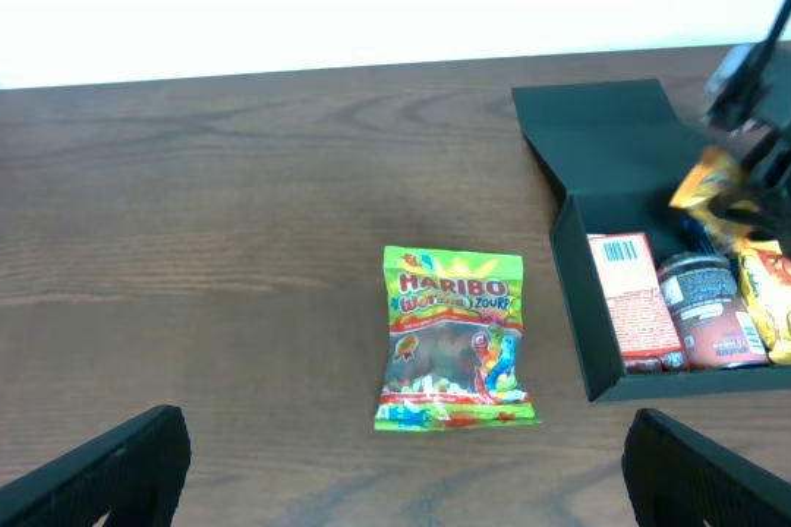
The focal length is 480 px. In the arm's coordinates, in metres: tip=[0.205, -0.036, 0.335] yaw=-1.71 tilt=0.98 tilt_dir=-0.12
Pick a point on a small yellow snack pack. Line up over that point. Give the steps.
Small yellow snack pack: at (774, 284)
Where the gripper would land: (410, 514)
Gap right in the picture ≈ 0.310 m
Gap up in the picture ≈ 0.170 m
Picture right, in the arm's axes = (cos(yaw), sin(yaw)) = (cos(-1.71), sin(-1.71)) = (-0.139, -0.990)
Picture up, in the arm's axes = (-sin(yaw), cos(yaw)) = (0.990, -0.139)
Move = gap right * picture right + gap up * picture up = 0.310 * (-0.139, -0.990) + 0.170 * (0.990, -0.139) = (0.125, -0.331) m
Target = tip + move = (0.205, -0.036) + (0.125, -0.331) = (0.330, -0.367) m
Distance to move = sqrt(0.125^2 + (-0.331)^2) = 0.354 m
Lined up to begin with (within 0.02 m)? 0.354 >= 0.02, so no
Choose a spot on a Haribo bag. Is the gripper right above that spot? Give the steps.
Haribo bag: at (451, 388)
Where the gripper would land: (410, 514)
Gap right in the picture ≈ 0.037 m
Gap up in the picture ≈ 0.096 m
Picture right, in the arm's axes = (cos(yaw), sin(yaw)) = (cos(-1.71), sin(-1.71)) = (-0.139, -0.990)
Picture up, in the arm's axes = (-sin(yaw), cos(yaw)) = (0.990, -0.139)
Move = gap right * picture right + gap up * picture up = 0.037 * (-0.139, -0.990) + 0.096 * (0.990, -0.139) = (0.090, -0.050) m
Target = tip + move = (0.205, -0.036) + (0.090, -0.050) = (0.295, -0.086) m
Distance to move = sqrt(0.090^2 + (-0.050)^2) = 0.103 m
Lined up (within 0.02 m)? 0.103 >= 0.02, so no
